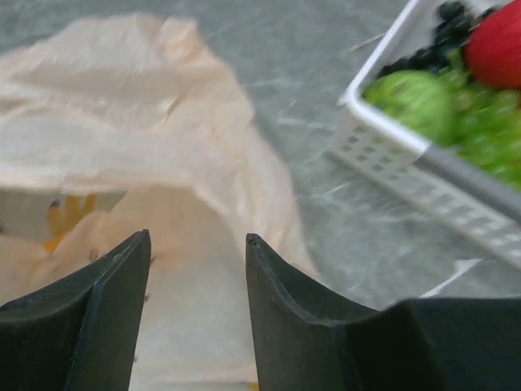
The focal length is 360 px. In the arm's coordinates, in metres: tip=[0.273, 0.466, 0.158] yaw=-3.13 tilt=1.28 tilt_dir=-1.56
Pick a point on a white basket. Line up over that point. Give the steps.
White basket: at (505, 221)
Going straight down, the gripper lands at: (207, 293)
Gap right in the image ≈ 0.207 m
Gap up in the image ≈ 0.040 m
Image right, in the arm's axes = (cos(yaw), sin(yaw)) = (cos(-3.13), sin(-3.13)) = (-1.000, -0.012)
Image up, in the arm's axes = (-sin(yaw), cos(yaw)) = (0.012, -1.000)
Move = gap right * image right + gap up * image up = 0.207 * (-1.000, -0.012) + 0.040 * (0.012, -1.000) = (-0.207, -0.042) m
New position = tip + move = (0.273, 0.466) + (-0.207, -0.042) = (0.066, 0.424) m
Distance to move = sqrt((-0.207)^2 + (-0.042)^2) = 0.211 m
Already lined up (within 0.02 m)? 0.211 >= 0.02, so no
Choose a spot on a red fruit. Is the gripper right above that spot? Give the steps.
Red fruit: at (510, 45)
Going straight down, the gripper lands at: (207, 293)
Gap right in the image ≈ 0.229 m
Gap up in the image ≈ 0.166 m
Image right, in the arm's axes = (cos(yaw), sin(yaw)) = (cos(-3.13), sin(-3.13)) = (-1.000, -0.012)
Image up, in the arm's axes = (-sin(yaw), cos(yaw)) = (0.012, -1.000)
Move = gap right * image right + gap up * image up = 0.229 * (-1.000, -0.012) + 0.166 * (0.012, -1.000) = (-0.227, -0.169) m
New position = tip + move = (0.273, 0.466) + (-0.227, -0.169) = (0.046, 0.297) m
Distance to move = sqrt((-0.227)^2 + (-0.169)^2) = 0.283 m
Lined up (within 0.02 m)? 0.283 >= 0.02, so no
